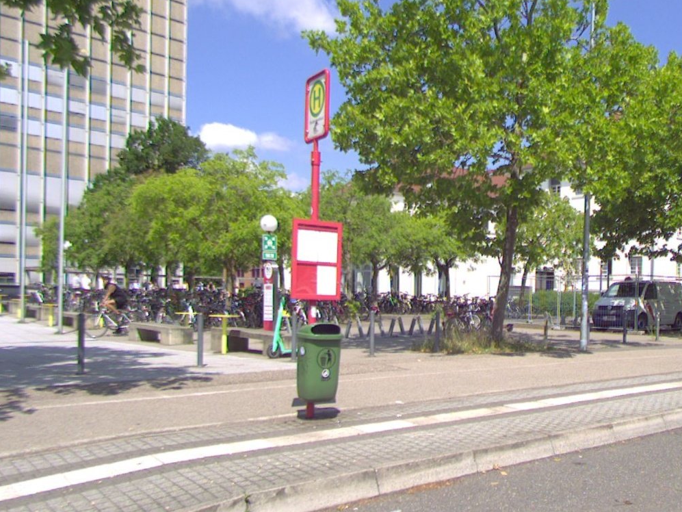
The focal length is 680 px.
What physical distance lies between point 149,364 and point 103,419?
5132mm

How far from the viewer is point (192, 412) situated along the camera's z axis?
273 inches

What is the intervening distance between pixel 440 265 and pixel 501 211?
23729 mm

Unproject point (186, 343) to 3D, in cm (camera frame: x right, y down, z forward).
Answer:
(-375, 212, 1754)

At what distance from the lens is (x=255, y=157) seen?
25048 millimetres

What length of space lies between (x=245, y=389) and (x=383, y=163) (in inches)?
313

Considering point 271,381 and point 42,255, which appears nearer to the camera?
point 271,381

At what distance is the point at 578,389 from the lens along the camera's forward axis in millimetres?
8493

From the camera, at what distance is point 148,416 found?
6.65m

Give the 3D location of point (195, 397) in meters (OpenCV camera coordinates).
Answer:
(-1.57, 1.51, 7.78)

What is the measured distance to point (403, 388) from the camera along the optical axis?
8444mm

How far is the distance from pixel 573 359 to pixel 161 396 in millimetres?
7640

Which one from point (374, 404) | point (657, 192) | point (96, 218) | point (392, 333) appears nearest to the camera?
point (374, 404)

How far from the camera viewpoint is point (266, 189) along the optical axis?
2588 cm

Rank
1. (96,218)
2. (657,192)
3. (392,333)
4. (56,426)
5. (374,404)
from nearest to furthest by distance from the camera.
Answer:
(56,426) → (374,404) → (392,333) → (657,192) → (96,218)

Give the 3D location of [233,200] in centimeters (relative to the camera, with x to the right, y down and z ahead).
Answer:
(-348, -175, 2376)

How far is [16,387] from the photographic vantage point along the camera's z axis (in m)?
8.34

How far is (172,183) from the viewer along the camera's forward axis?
23591 mm

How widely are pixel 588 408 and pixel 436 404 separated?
66.8 inches

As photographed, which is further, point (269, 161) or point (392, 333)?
point (269, 161)

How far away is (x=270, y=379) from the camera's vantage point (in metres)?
8.99

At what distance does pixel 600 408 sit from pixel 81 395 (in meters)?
5.70

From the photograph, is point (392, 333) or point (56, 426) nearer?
point (56, 426)
